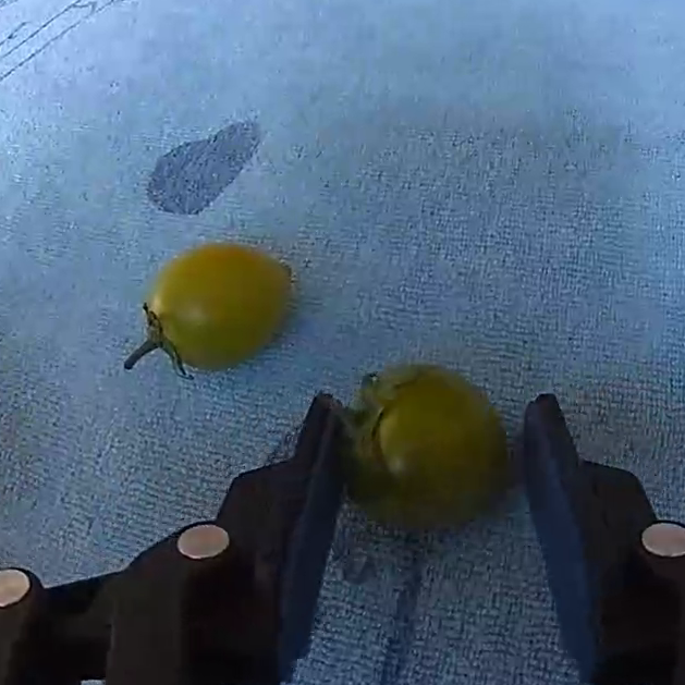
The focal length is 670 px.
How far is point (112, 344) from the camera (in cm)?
15.3
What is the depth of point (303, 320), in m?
0.152
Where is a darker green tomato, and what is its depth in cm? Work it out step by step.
Pixel: (432, 451)
Edges: (352, 446), (508, 444)
Apparent size = √((508 - 352)² + (446 - 444)²) = 156 px
True size ≈ 2.7 cm
Depth = focal length × true size / apparent size = 670 × 2.7 / 156 = 11.6 cm
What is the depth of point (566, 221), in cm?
16.1
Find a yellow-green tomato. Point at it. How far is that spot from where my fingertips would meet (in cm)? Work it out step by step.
Where the fingertips would meet: at (433, 434), depth ≈ 12.9 cm
Yellow-green tomato: at (220, 304), depth ≈ 13.5 cm
Forward = object depth - fingertip depth = 13.5 - 12.9 = 0.6 cm
Right of the fingertips ≈ -4.4 cm
Down from the fingertips ≈ -2.5 cm
Total distance = √(forward² + right² + down²) = √(0.6² + (-4.4)² + (-2.5)²) = 5.1 cm
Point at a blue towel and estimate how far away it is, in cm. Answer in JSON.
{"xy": [656, 233], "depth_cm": 15.5}
